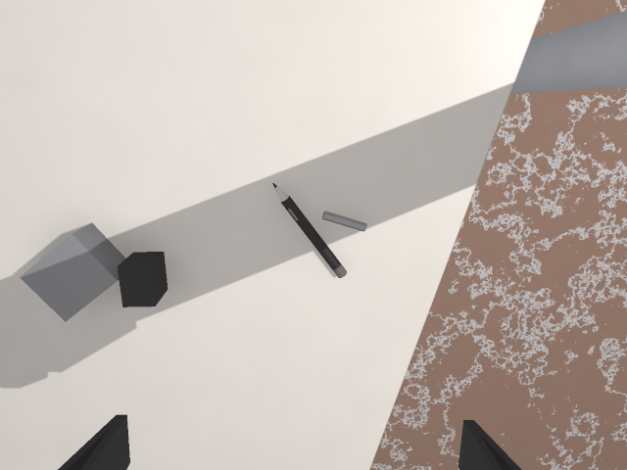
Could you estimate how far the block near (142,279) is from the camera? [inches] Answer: about 15.9 inches
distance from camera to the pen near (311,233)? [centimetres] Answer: about 42.8 centimetres
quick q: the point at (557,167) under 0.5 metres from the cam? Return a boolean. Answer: false
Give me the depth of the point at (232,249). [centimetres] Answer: about 44.2 centimetres
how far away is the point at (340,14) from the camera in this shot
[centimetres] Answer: about 38.7 centimetres
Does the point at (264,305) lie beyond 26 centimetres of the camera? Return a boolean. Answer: true
